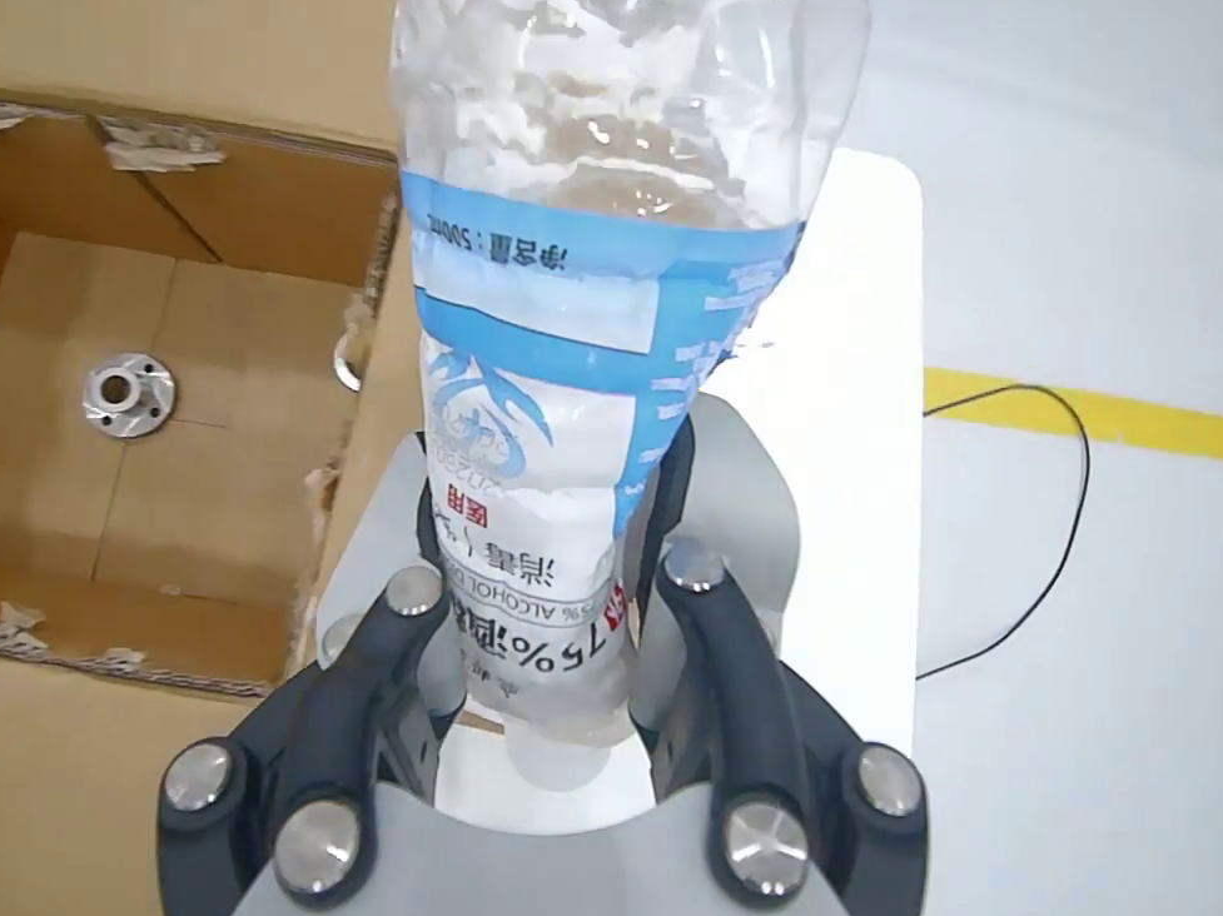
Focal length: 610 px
The silver metal flange at column 128, row 396 less wide than 30 millimeters?
=> Nope.
which is nearer, the silver metal flange at column 128, row 396 or the bottle at column 622, row 79
=> The bottle.
Let me know the depth of the box at column 89, row 111. (in millimeters)
=> About 261 millimeters.
